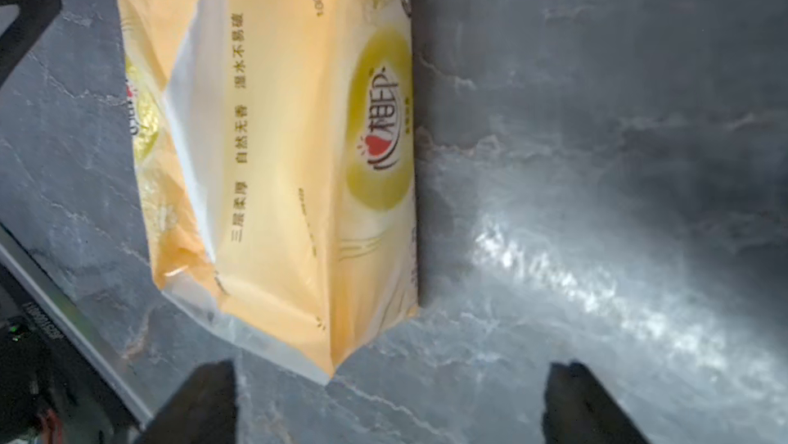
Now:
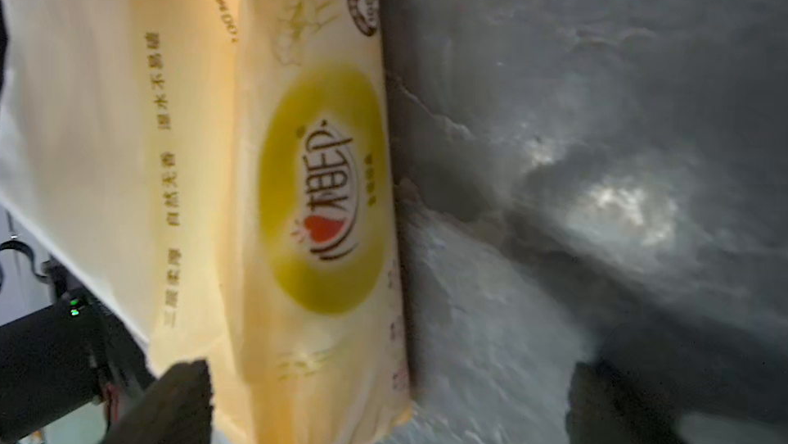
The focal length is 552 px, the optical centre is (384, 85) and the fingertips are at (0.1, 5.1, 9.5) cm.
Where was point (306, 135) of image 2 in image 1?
[373, 75]
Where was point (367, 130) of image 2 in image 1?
[405, 81]
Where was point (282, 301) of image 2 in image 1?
[348, 197]
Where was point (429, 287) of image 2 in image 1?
[435, 206]
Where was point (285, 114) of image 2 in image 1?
[365, 57]
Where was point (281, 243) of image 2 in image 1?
[352, 153]
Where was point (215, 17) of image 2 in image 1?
out of view
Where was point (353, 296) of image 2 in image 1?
[392, 199]
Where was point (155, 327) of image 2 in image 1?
[222, 242]
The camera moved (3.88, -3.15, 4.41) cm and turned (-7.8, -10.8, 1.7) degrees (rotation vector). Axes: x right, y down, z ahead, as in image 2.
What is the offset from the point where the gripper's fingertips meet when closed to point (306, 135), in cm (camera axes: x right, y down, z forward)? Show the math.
Match in image 1: (373, 75)
Lens distortion: small
Without the rotation = (373, 75) rotated by (7.8, 10.8, -1.7) degrees = (477, -3)
Parallax in x = 477 - 306 = 171 px
Pixels from centre = 477 - 384 = 93 px
Depth = (focal length × move right - pixels from centre × move ahead) / parallax = (552 × 3.88 - 93 × 4.41) / 171 = (2141.76 - 410.13) / 171 = 1731.63 / 171 = 10.1 cm
Right of the camera = (x - centre x) × depth / focal length = (306 - 384) × 10.1 / 552 = -1.4 cm
Down from the camera = (y - centre y) × depth / focal length = (135 - 85) × 10.1 / 552 = 0.9 cm
Offset = (right, down, depth) - fingertips = (-1.4, 0.9, 10.1) - (0.1, 5.1, 9.5) = (-1.5, -4.2, 0.6) cm
Would closing now pinch that exact spot? no
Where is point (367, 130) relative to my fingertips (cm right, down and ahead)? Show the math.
Match in image 1: (405, 81)
Lens distortion: small
Without the rotation = (405, 81) rotated by (7.8, 10.8, -1.7) degrees = (511, 2)
Parallax in x = 511 - 367 = 144 px
Pixels from centre = 511 - 384 = 127 px
Depth = (focal length × move right - pixels from centre × move ahead) / parallax = (552 × 3.88 - 127 × 4.41) / 144 = (2141.76 - 560.07) / 144 = 1581.69 / 144 = 11.0 cm
Right of the camera = (x - centre x) × depth / focal length = (367 - 384) × 11.0 / 552 = -0.3 cm
Down from the camera = (y - centre y) × depth / focal length = (130 - 85) × 11.0 / 552 = 0.9 cm
Offset = (right, down, depth) - fingertips = (-0.3, 0.9, 11.0) - (0.1, 5.1, 9.5) = (-0.4, -4.2, 1.5) cm
Would closing now pinch that exact spot? no
